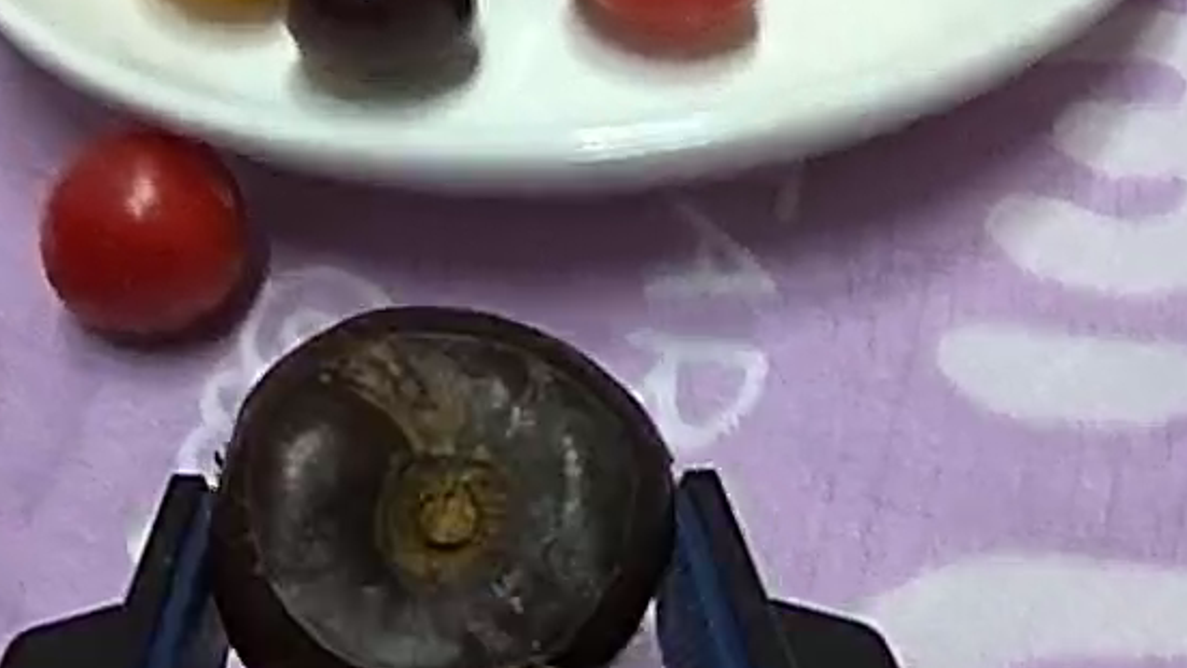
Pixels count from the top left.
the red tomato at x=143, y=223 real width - 1.2 in
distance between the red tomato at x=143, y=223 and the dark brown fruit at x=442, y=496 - 3.5 in
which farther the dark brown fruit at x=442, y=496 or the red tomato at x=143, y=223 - the red tomato
